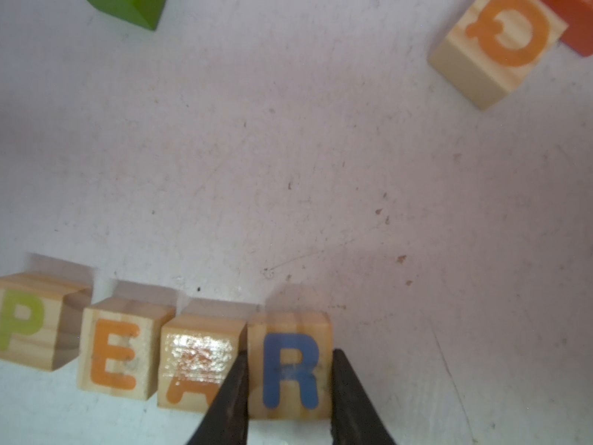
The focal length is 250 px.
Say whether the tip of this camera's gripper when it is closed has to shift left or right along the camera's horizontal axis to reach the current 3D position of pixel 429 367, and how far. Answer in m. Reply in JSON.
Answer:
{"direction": "right", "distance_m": 0.056}

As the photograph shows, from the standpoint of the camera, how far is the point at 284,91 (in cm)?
10.7

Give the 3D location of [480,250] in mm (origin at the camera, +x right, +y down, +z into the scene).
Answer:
(76, 11, 104)

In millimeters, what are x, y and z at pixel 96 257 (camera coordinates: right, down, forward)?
(-90, 15, 110)

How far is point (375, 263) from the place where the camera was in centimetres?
10.6

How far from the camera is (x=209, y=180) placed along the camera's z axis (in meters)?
0.108

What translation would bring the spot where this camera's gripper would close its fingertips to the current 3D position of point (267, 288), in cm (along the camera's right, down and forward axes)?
(-1.2, -2.4, 1.2)

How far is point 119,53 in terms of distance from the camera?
11.0 centimetres

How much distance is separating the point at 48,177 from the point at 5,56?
0.183ft

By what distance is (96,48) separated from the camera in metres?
0.110

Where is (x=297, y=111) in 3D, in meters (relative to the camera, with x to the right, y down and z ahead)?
(0.000, -0.044, 0.107)

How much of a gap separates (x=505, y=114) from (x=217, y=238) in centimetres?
13.0

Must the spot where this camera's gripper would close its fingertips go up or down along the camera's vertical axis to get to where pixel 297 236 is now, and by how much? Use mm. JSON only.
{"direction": "up", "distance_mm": 45}

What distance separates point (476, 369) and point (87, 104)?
0.199 meters

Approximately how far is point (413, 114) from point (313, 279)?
0.253ft

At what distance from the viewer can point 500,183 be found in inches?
4.08

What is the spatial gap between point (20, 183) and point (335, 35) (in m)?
0.153

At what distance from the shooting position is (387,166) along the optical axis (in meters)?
0.105

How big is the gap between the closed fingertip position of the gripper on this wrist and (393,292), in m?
0.048

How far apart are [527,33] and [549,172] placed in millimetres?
50

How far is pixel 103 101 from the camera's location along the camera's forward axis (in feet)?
0.361

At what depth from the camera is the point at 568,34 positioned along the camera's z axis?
99 mm
